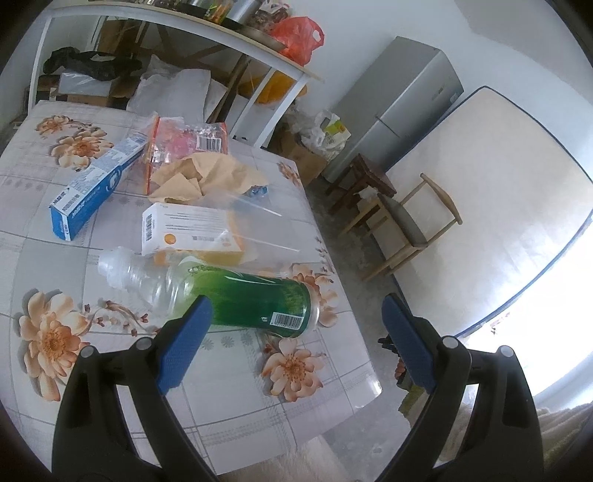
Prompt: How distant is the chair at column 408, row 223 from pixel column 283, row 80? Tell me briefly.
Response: About 1.32 m, straight-line.

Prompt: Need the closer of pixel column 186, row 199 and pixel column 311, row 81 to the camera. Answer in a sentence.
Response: Pixel column 186, row 199 sits closer.

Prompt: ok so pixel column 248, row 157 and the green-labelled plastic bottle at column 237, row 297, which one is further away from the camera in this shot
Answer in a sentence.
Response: I'd go with pixel column 248, row 157.

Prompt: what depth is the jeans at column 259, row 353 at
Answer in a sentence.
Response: I'd need a view that shows the jeans, and this one doesn't.

